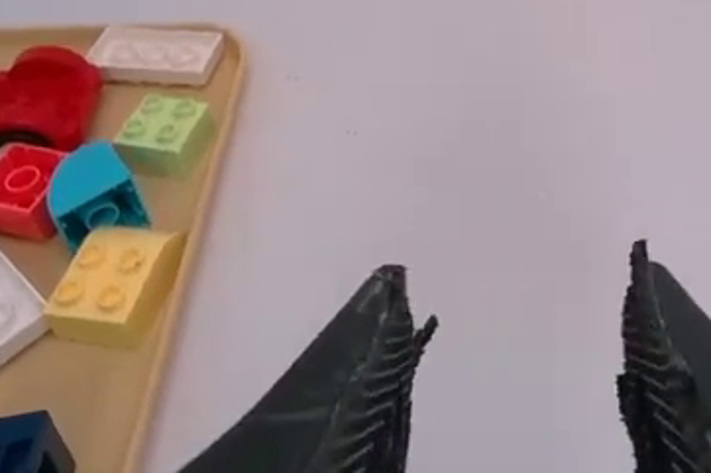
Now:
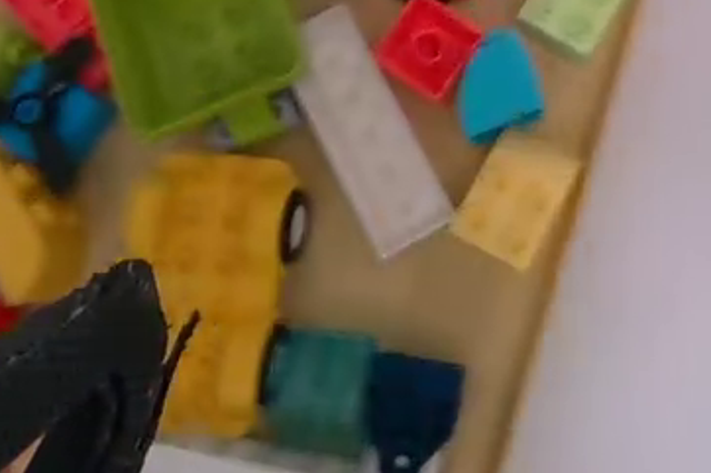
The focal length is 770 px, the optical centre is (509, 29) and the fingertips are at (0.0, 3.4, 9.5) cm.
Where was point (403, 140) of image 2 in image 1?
out of view
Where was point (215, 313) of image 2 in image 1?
out of view
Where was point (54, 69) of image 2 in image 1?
out of view
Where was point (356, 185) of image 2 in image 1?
out of view
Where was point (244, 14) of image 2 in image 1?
out of view
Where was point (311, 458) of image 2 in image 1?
out of view
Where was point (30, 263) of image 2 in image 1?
out of view
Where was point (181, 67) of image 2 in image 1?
out of view
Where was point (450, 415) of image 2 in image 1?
[30, 455]
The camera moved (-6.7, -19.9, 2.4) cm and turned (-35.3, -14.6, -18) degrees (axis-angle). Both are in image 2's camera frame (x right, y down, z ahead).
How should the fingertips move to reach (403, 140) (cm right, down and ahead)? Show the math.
Same point in image 1: out of view, so can't triangulate
Depth ≈ 29.4 cm
Right of the camera = (x - centre x) · depth / focal length = (403 - 509) · 29.4 / 770 = -4.0 cm
Down from the camera = (y - centre y) · depth / focal length = (140 - 29) · 29.4 / 770 = 4.2 cm
Offset = (right, down, depth) - fingertips = (-4.0, 4.2, 29.4) - (0.0, 3.4, 9.5) = (-4.0, 0.8, 19.9) cm
Would closing now pinch that exact spot? no
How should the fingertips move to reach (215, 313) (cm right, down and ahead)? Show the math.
Same point in image 1: out of view, so can't triangulate
Depth ≈ 26.9 cm
Right of the camera ≈ -10.4 cm
Down from the camera ≈ 10.0 cm
Offset = (right, down, depth) - fingertips = (-10.4, 10.0, 26.9) - (0.0, 3.4, 9.5) = (-10.4, 6.6, 17.4) cm
Would closing now pinch that exact spot? no
